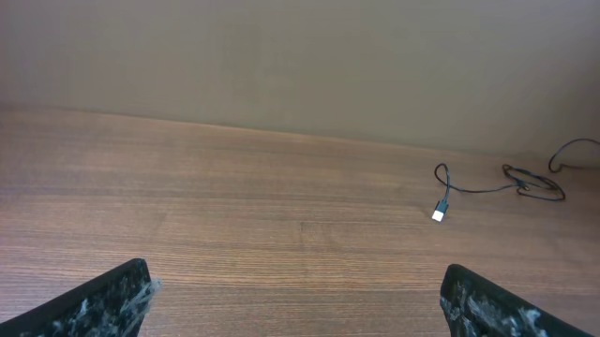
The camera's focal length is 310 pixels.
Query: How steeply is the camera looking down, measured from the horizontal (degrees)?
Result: 29
